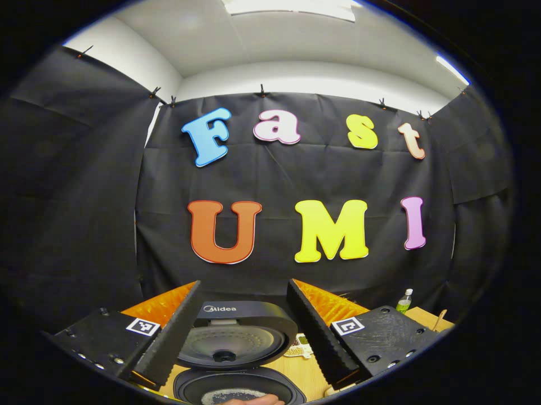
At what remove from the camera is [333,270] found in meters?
0.689

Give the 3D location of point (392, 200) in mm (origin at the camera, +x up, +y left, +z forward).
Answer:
(13, -593, 725)

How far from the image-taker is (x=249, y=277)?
0.674 meters

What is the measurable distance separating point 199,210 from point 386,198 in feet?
2.823

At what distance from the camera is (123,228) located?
0.571m

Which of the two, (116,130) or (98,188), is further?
(116,130)

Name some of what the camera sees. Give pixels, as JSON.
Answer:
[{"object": "lid-up rice cooker", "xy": [237, 343]}]

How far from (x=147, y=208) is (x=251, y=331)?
76.2 centimetres

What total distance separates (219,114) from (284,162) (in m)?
0.455

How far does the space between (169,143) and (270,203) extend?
624 mm

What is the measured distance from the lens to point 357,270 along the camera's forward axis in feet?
2.219

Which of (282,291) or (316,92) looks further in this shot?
(316,92)

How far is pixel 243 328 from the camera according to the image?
0.161 metres

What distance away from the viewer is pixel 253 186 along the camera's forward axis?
0.759 meters

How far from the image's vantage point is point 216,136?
0.799m

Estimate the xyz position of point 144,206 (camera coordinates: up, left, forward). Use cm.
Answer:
(-2.0, 57.5, 68.1)

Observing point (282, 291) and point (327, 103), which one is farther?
point (327, 103)

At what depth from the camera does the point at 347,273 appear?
0.679m
